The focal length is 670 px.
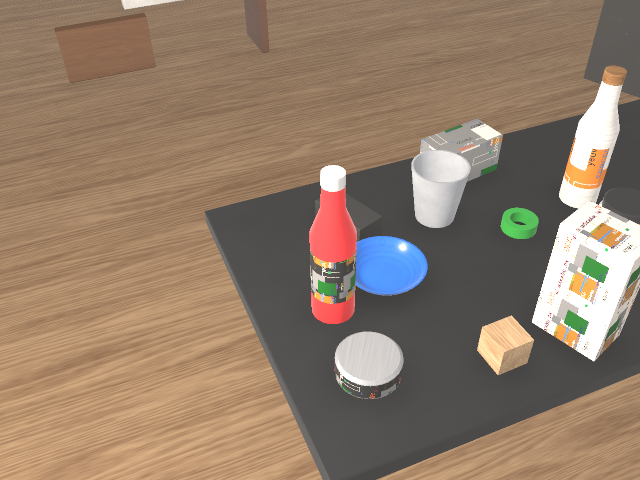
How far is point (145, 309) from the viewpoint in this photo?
1798 millimetres

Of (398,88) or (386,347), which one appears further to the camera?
(398,88)

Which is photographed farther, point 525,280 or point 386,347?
point 525,280

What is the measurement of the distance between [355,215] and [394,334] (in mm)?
215

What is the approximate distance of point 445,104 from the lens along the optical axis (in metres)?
2.60

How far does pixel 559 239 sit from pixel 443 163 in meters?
0.30

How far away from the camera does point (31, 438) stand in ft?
4.93

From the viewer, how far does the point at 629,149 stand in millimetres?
1220

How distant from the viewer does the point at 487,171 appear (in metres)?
1.17

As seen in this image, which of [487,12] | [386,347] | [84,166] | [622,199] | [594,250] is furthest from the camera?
[487,12]

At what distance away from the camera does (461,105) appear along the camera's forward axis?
2595 millimetres

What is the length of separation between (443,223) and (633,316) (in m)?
0.30

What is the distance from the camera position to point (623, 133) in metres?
1.26

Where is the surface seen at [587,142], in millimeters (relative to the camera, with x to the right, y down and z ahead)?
(408, -149, 1017)

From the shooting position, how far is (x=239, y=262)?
1005mm

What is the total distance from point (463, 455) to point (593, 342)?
2.316ft

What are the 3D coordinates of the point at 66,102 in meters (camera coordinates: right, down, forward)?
(-1.010, -0.548, 2.654)

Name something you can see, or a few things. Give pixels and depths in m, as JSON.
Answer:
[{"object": "block", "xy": [505, 345], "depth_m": 0.819}, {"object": "can", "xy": [368, 365], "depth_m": 0.811}]
